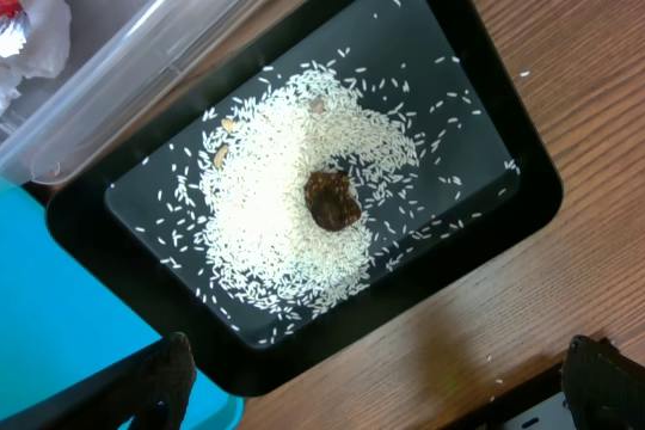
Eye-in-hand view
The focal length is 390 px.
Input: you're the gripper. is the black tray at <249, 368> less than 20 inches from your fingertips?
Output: yes
